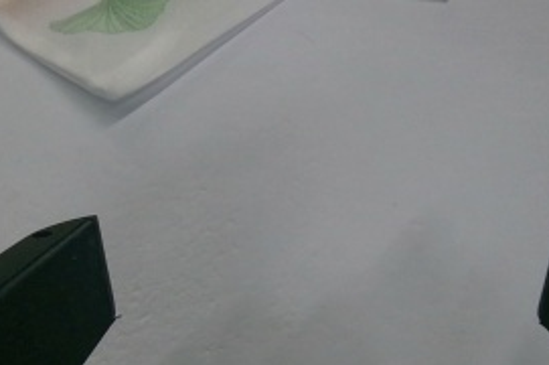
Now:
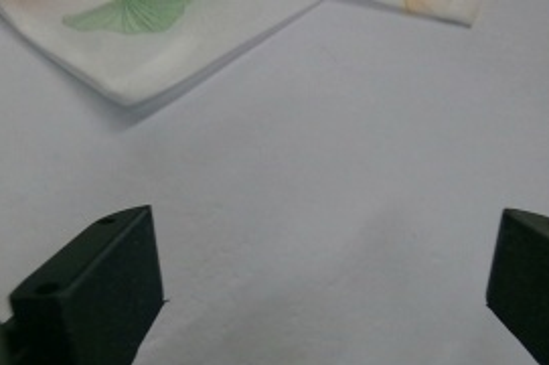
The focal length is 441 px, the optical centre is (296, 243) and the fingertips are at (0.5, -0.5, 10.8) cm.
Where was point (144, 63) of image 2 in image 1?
[128, 58]
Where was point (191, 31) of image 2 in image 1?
[172, 26]
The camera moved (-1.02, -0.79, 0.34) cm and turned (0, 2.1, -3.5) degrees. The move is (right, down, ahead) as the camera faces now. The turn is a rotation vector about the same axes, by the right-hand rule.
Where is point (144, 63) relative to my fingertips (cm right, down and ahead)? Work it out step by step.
In image 1: (128, 58)
Lens distortion: small
With the camera's turn undone = (128, 58) rotated by (0, -2.1, 3.5) degrees = (121, 45)
Disparity in x = 121 − 144 = -23 px
Pixels from centre = 121 − 296 = -175 px
Depth = (focal length × move right − pixels from centre × move ahead) / disparity = (441 × (-1.02) − (-175) × 0.34) / (-23) = (-449.82 − (-59.5)) / (-23) = -390.32 / (-23) = 17.0 cm
Right of the camera = (x − centre x) × depth / focal length = (144 − 296) × 17.0 / 441 = -5.9 cm
Down from the camera = (y − centre y) × depth / focal length = (63 − 243) × 17.0 / 441 = -6.9 cm
From the fingertips = (right, down, depth) − fingertips = (-5.9, -6.9, 17.0) − (0.5, -0.5, 10.8) = (-6.4, -6.4, 6.2) cm
If I closed now, would that point be between the fingertips? no
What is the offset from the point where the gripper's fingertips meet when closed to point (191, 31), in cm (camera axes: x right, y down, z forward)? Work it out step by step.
In image 1: (172, 26)
Lens distortion: small
With the camera's turn undone = (172, 26) rotated by (0, -2.1, 3.5) degrees = (168, 16)
Disparity in x = 168 − 191 = -23 px
Pixels from centre = 168 − 296 = -128 px
Depth = (focal length × move right − pixels from centre × move ahead) / disparity = (441 × (-1.02) − (-128) × 0.34) / (-23) = (-449.82 − (-43.52)) / (-23) = -406.3 / (-23) = 17.7 cm
Right of the camera = (x − centre x) × depth / focal length = (191 − 296) × 17.7 / 441 = -4.2 cm
Down from the camera = (y − centre y) × depth / focal length = (31 − 243) × 17.7 / 441 = -8.5 cm
From the fingertips = (right, down, depth) − fingertips = (-4.2, -8.5, 17.7) − (0.5, -0.5, 10.8) = (-4.7, -8.0, 6.9) cm
If I closed now, would that point be between the fingertips? no
